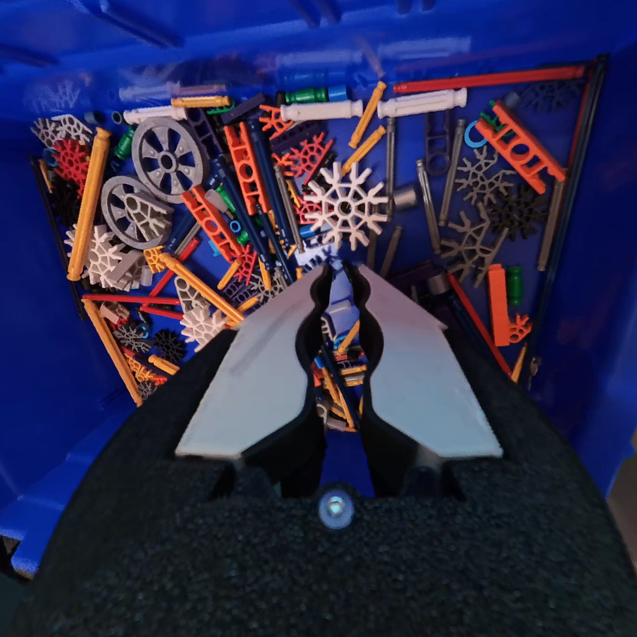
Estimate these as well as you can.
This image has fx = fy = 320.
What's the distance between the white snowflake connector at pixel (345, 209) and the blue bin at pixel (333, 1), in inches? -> 3.1 inches
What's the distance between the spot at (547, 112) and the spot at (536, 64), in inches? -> 0.7 inches
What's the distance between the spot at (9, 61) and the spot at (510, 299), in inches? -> 7.8 inches
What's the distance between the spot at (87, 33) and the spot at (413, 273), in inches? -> 5.2 inches
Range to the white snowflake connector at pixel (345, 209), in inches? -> 5.7 inches
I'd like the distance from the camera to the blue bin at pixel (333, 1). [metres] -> 0.071 metres
